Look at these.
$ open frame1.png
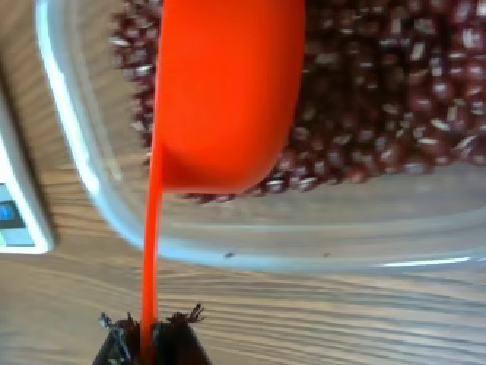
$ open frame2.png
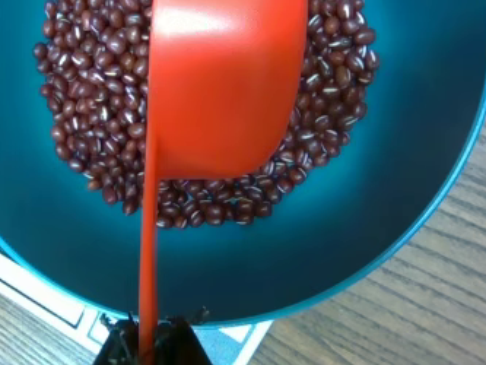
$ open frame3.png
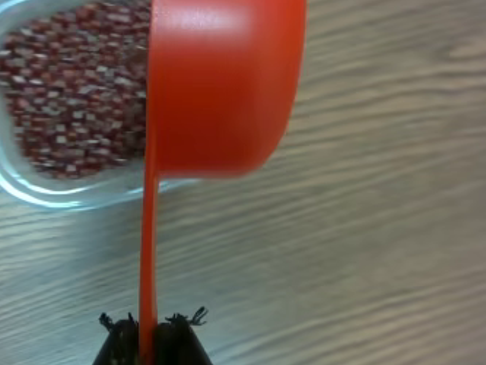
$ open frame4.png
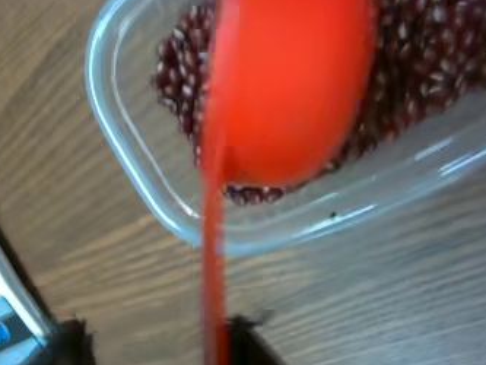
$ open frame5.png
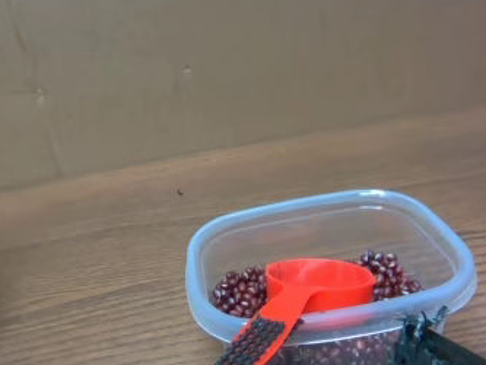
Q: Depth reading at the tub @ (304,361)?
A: It's roughly 0.266 m from the lens.
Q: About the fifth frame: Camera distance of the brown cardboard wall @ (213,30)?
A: The brown cardboard wall @ (213,30) sits about 0.570 m away.
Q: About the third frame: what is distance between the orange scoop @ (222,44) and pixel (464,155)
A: 0.308 m
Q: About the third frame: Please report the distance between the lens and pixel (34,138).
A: It's about 0.248 m away.
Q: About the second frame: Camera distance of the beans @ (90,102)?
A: I'd say 0.179 m.
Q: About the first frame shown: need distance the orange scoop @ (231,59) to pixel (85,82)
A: Roughly 0.091 m.
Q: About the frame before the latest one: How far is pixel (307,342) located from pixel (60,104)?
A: I get 0.203 m.
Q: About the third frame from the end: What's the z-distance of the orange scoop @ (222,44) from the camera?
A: It's about 0.106 m away.
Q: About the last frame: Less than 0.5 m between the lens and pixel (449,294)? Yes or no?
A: yes
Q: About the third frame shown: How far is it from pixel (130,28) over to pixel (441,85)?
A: Roughly 0.222 m in a straight line.
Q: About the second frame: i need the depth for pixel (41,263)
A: About 0.142 m.
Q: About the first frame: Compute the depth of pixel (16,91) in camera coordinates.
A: Looks like 0.323 m.
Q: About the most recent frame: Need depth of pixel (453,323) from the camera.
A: 0.336 m, roughly.
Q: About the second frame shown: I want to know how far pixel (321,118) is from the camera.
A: 0.184 m from the camera.
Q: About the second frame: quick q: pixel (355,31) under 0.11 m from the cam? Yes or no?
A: no
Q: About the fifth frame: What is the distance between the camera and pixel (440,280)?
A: It's about 0.302 m away.
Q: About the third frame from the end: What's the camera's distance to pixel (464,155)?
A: Its depth is about 0.368 m.
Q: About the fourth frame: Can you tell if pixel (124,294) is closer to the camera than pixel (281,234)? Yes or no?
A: no
